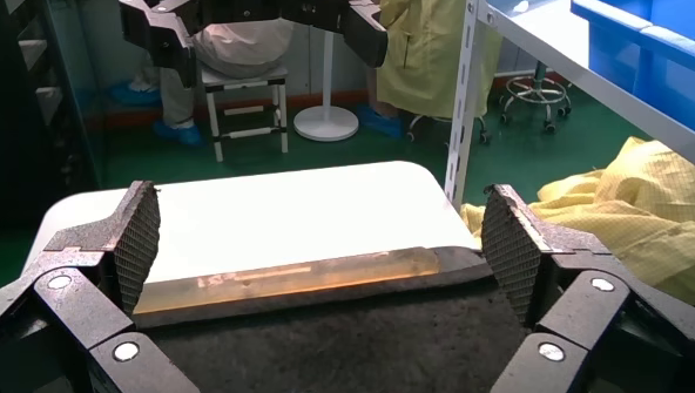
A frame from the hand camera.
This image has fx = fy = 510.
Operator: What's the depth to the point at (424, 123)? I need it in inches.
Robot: It's about 94.8 in away.
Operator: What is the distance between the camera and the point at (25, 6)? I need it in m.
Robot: About 1.606 m from the camera.
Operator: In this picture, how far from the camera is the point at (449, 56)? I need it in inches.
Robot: Close to 79.1 in.
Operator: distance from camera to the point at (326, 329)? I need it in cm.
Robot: The camera is 52.7 cm from the point at (326, 329).
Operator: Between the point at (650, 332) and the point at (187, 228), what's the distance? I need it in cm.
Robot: Roughly 61.9 cm.
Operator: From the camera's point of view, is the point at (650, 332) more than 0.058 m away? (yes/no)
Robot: Yes.
